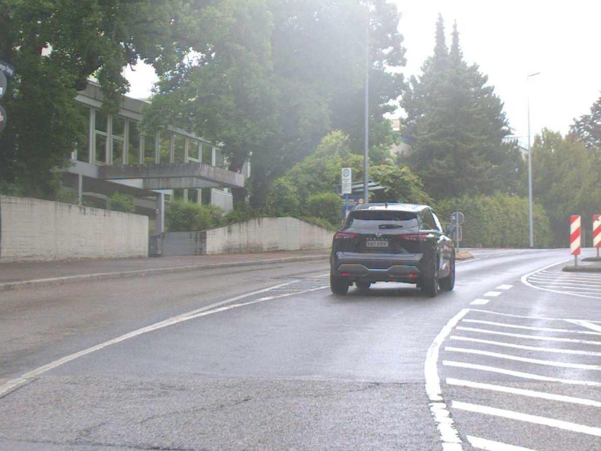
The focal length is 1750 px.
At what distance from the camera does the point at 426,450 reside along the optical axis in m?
10.3

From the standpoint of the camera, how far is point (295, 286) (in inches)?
1237

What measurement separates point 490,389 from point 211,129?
56.1 m

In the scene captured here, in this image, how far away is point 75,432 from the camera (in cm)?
1120

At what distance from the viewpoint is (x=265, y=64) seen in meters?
50.9

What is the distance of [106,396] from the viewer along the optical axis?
13540 millimetres

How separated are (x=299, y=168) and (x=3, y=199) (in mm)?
29073

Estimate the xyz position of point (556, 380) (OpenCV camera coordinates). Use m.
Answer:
(2.18, 1.31, 15.05)

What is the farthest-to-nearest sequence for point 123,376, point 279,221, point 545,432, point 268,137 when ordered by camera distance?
1. point 279,221
2. point 268,137
3. point 123,376
4. point 545,432

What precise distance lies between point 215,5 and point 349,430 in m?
29.9

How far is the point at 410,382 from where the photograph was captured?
1475 centimetres

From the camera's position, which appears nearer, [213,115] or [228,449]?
[228,449]

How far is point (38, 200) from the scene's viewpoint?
1679 inches

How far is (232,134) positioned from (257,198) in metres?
2.93

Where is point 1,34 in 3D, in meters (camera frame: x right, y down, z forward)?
(-6.54, -4.14, 38.07)

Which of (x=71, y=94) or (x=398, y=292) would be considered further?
(x=71, y=94)

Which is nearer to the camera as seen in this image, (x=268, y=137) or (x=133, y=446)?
(x=133, y=446)

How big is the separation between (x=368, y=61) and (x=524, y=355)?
4517cm

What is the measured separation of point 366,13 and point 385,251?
33493 mm

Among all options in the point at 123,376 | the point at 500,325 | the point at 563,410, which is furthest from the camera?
the point at 500,325

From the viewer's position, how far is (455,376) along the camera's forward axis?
594 inches

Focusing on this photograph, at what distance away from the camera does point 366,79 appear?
62234 millimetres

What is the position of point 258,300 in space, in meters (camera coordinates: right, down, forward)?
(-0.64, 1.14, 26.74)
